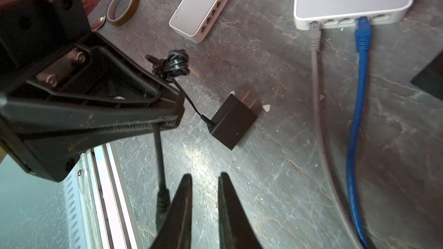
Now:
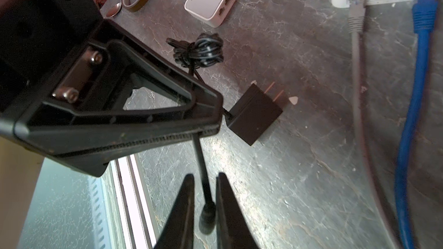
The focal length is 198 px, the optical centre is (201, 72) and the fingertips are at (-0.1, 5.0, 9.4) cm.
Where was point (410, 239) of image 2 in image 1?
[358, 219]
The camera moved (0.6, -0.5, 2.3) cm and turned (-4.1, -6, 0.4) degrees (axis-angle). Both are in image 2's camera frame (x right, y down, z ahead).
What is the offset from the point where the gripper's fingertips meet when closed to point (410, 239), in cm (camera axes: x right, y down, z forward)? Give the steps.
Same point in image 1: (358, 219)
Lens distortion: small
Corrected for the turn = (358, 219) rotated by (4.1, 6, -0.4) degrees = (386, 209)
Disparity in y = 209 − 239 = -30 px
Pixels from centre = 209 − 72 = 137 px
Depth = (focal length × move down − pixels from centre × move ahead) / disparity = (198 × (-0.5) − 137 × 2.3) / (-30) = (-99 − 315.1) / (-30) = -414.1 / (-30) = 13.8 cm
Right of the camera ≈ 14.6 cm
Down from the camera ≈ 10.9 cm
Offset = (right, down, depth) − fingertips = (14.6, 10.9, 13.8) − (-0.1, 5.0, 9.4) = (14.7, 5.9, 4.4) cm
Is that point where the fingertips would close? no
